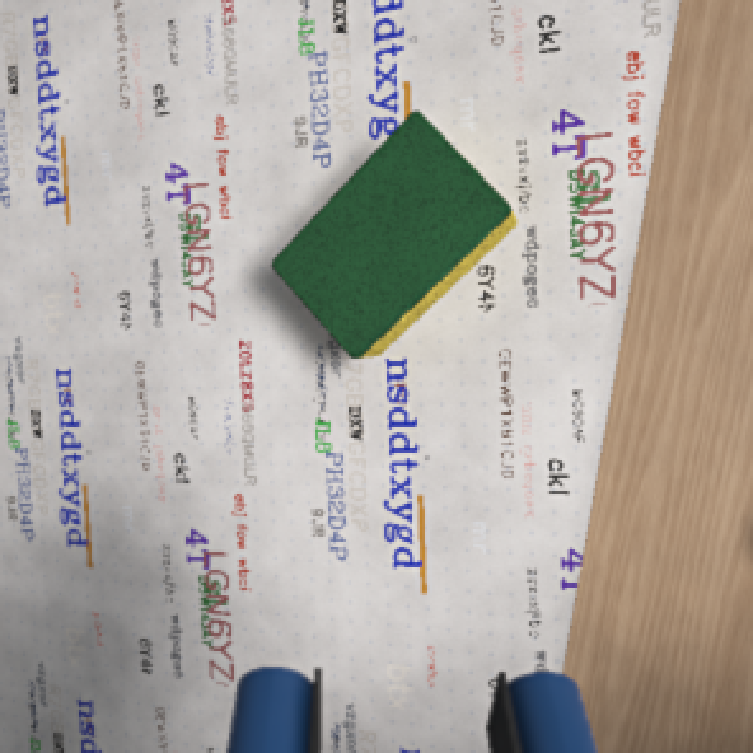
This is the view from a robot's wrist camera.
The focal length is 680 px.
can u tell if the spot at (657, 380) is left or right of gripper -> right
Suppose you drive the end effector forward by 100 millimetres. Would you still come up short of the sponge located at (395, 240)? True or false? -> true
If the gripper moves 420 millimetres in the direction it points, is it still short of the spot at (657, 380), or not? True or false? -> false
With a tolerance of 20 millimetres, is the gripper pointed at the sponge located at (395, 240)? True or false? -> true
